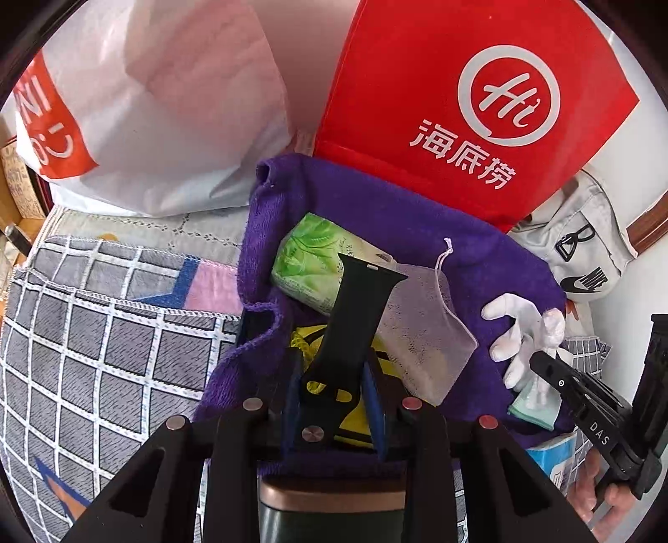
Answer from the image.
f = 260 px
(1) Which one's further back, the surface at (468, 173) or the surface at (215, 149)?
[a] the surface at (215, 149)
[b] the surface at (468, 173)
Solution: b
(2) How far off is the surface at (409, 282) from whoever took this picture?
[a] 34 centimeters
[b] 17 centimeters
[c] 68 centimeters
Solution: b
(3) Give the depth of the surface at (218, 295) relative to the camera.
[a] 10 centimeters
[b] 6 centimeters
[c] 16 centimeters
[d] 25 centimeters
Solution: c
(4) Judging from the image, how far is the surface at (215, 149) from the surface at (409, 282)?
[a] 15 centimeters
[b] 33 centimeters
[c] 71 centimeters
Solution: a
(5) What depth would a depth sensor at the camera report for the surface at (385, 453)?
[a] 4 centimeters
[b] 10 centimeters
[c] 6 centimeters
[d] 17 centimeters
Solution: c
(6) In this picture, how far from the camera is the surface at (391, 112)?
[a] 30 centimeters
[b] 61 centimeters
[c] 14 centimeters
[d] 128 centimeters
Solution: c
